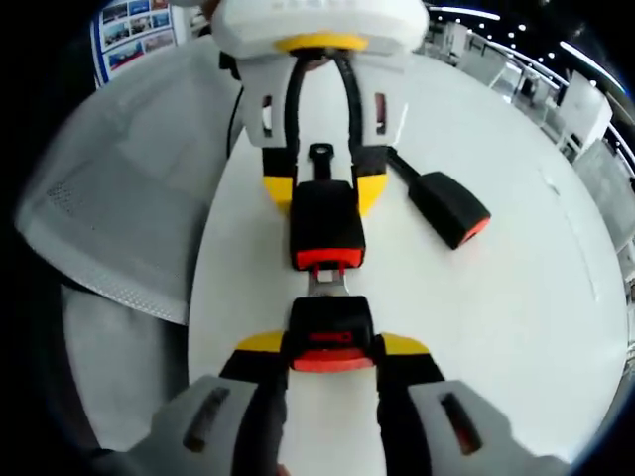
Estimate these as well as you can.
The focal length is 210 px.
[request] What is the depth value of pixel (x=411, y=305) in cm?
[reply] Approx. 14.2 centimeters.
[request] what's the real distance pixel (x=234, y=339) to pixel (x=322, y=171)
(in cm)
[reply] Approx. 16.9 centimeters.
[request] Need depth of pixel (x=497, y=253) from the camera. (in cm)
[reply] Approx. 16.1 centimeters.
[request] Estimate depth: pixel (x=322, y=171). (in cm)
[reply] Approx. 19.9 centimeters.
